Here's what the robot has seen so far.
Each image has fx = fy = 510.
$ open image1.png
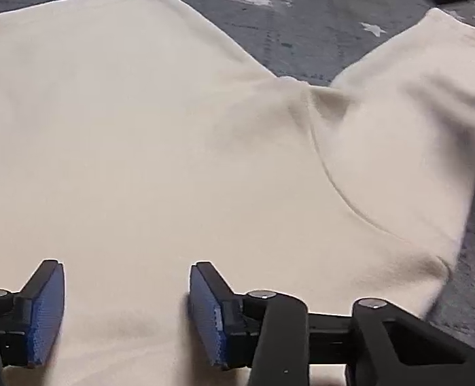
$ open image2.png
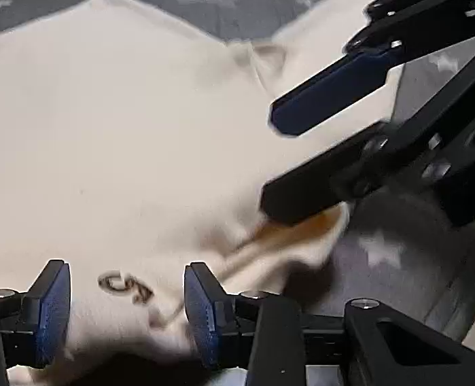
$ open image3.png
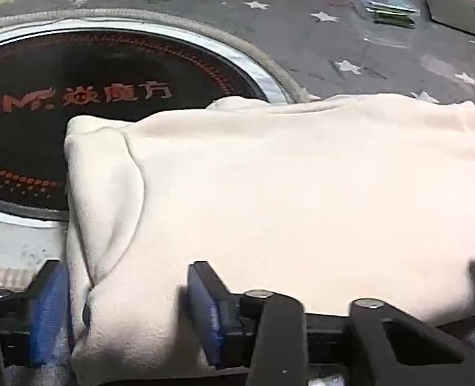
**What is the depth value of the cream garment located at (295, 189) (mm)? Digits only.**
229

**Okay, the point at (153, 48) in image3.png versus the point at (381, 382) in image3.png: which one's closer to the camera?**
point at (381, 382) in image3.png

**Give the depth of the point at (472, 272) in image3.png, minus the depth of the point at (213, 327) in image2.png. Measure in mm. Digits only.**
94

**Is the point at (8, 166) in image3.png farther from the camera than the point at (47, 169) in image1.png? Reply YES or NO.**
YES

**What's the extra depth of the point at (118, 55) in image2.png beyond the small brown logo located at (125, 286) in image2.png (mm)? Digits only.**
169

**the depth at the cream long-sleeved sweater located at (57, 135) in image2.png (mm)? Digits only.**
275

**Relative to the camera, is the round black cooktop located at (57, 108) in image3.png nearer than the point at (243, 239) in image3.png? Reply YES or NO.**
NO

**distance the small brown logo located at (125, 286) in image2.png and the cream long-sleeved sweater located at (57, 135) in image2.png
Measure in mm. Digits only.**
131

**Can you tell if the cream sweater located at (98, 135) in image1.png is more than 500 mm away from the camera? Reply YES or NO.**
NO

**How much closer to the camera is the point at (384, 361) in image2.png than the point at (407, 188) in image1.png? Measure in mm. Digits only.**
145

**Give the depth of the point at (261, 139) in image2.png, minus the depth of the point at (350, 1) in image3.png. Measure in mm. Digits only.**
-290

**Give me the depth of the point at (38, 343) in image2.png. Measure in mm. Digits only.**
95

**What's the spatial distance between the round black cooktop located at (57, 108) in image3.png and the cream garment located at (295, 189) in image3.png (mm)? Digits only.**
168

